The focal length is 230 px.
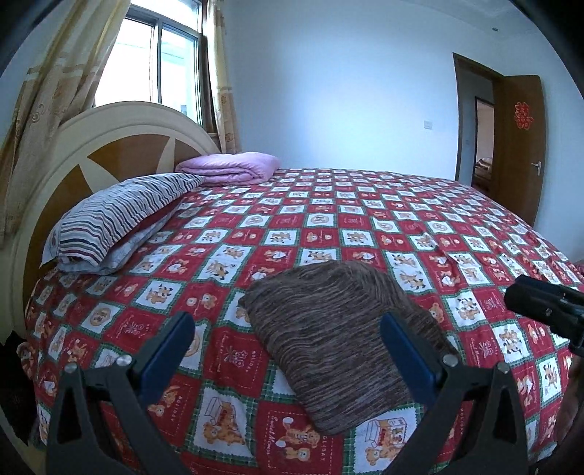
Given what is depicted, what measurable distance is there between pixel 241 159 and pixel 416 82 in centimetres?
212.8

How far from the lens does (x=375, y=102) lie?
1.78 meters

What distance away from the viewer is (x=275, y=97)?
1913mm

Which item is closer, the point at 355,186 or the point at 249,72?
the point at 355,186

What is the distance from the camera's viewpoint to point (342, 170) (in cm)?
139.1

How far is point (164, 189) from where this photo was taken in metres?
0.63

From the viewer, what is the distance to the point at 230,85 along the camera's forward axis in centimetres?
145.6

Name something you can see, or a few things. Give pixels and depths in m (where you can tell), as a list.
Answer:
- striped pillow (120, 219): 0.429 m
- rounded headboard (110, 146): 0.656 m
- folded pink blanket (230, 166): 1.057 m
- red checked bear-print quilt (365, 219): 0.618 m
- brown striped knit garment (339, 340): 0.240 m
- brown door (518, 146)

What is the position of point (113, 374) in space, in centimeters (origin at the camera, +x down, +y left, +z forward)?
(4.4, 6.0, 5.2)

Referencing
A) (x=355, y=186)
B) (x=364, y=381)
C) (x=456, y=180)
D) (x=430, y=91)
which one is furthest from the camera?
(x=456, y=180)

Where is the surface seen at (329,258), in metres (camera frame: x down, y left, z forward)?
(0.020, -0.092, 0.452)

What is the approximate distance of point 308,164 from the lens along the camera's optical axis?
2216 millimetres

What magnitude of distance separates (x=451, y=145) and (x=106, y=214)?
2.90 m

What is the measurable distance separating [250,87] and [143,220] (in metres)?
2.11

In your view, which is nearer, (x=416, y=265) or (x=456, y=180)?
(x=416, y=265)

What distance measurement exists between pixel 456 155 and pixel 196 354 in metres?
2.88

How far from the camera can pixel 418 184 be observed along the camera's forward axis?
3.532 feet

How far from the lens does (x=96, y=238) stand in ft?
1.11
